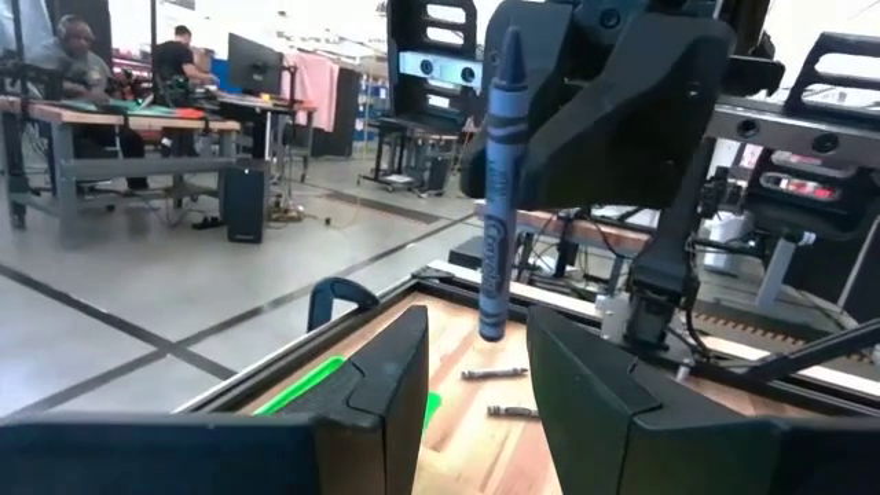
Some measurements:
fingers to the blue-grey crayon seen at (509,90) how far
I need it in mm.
56
